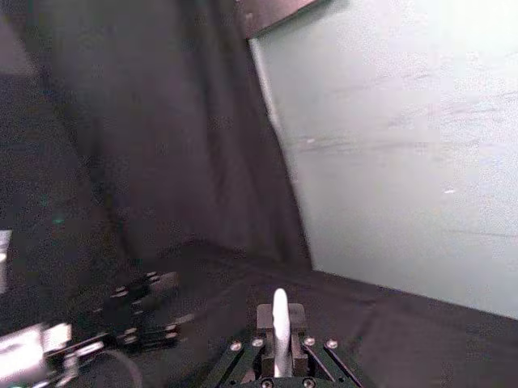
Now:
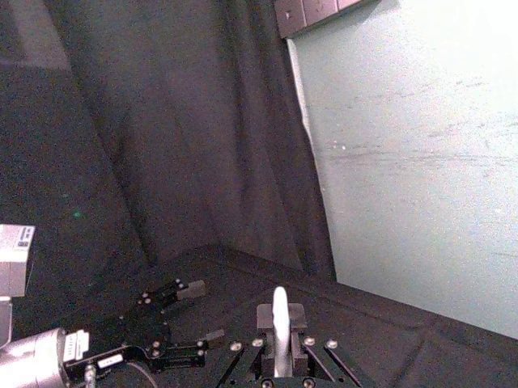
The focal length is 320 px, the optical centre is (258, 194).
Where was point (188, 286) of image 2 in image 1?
[160, 278]
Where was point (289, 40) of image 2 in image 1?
[251, 40]
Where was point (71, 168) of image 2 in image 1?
[46, 175]
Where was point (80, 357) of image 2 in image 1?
[61, 347]
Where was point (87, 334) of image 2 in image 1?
[68, 326]
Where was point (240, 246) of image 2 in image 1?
[219, 240]
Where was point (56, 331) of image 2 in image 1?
[38, 325]
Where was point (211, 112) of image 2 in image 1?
[181, 113]
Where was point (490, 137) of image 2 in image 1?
[438, 125]
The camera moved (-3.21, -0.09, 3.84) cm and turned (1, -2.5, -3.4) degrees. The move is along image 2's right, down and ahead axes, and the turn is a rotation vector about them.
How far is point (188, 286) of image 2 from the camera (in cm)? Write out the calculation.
In image 1: (160, 278)
Lens distortion: small
Without the rotation = (160, 278) rotated by (-1, 2.5, 3.4) degrees = (170, 277)
Disparity in x = 170 - 188 = -18 px
Pixels from centre = 170 - 258 = -88 px
Depth = (focal length * move right - pixels from centre * move ahead) / disparity = (320 * (-3.21) - (-88) * 3.84) / (-18) = (-1027.2 - (-337.92)) / (-18) = -689.28 / (-18) = 38.3 cm
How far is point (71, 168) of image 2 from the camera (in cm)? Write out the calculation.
In image 1: (46, 175)
Lens distortion: small
Without the rotation = (46, 175) rotated by (-1, 2.5, 3.4) degrees = (67, 169)
Disparity in x = 67 - 71 = -4 px, too small to triangulate
Depth by eye ~ 65.8 cm
